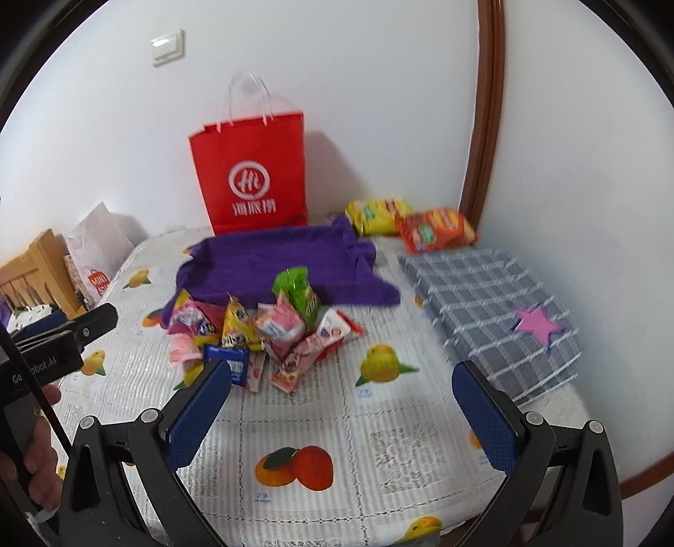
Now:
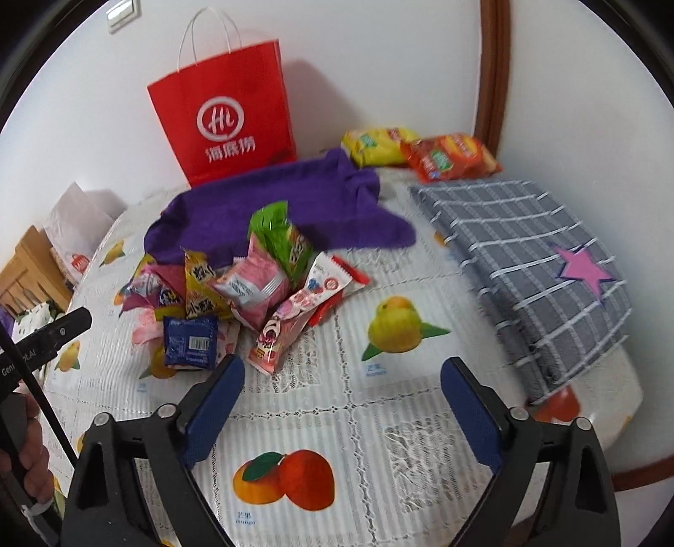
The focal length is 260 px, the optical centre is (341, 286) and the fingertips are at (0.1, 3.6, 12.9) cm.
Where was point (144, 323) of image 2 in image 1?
[180, 346]
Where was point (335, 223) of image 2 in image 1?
[340, 286]
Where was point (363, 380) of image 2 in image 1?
[355, 400]
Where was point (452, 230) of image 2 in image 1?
[428, 295]
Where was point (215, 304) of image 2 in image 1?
[248, 339]
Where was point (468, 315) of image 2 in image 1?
[434, 359]
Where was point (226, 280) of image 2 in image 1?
[263, 322]
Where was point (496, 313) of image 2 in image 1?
[456, 358]
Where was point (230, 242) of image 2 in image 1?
[255, 291]
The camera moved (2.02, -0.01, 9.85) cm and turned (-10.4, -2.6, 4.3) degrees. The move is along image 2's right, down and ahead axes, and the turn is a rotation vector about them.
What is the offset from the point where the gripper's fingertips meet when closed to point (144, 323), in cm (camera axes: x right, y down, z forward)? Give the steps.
In image 1: (180, 346)
Lens distortion: too large to triangulate
Depth by eye ≈ 23.8 cm
Right of the camera ≈ -23.1 cm
Down from the camera ≈ 4.4 cm
From the fingertips = (right, down, depth) - fingertips = (-23.1, 4.4, 23.8) - (0.1, 3.6, 12.9) = (-23.2, 0.8, 10.9) cm
Between the fingers? no
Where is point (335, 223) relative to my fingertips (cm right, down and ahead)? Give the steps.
In image 1: (340, 286)
Lens distortion: small
Corrected for the turn = (340, 286) rotated by (10.4, 2.6, -4.3) degrees = (350, 238)
Parallax in x = 350 - 335 = 15 px
Pixels from centre = 350 - 341 = 9 px
Depth = (focal length * move right - pixels from centre * move ahead) / parallax = (260 * 2.02 - 9 * 9.85) / 15 = (525.2 - 88.65) / 15 = 436.55 / 15 = 29.1 cm
Right of the camera ≈ -0.7 cm
Down from the camera ≈ -7.3 cm
From the fingertips = (right, down, depth) - fingertips = (-0.7, -7.3, 29.1) - (0.1, 3.6, 12.9) = (-0.8, -10.9, 16.2) cm
Between the fingers? no
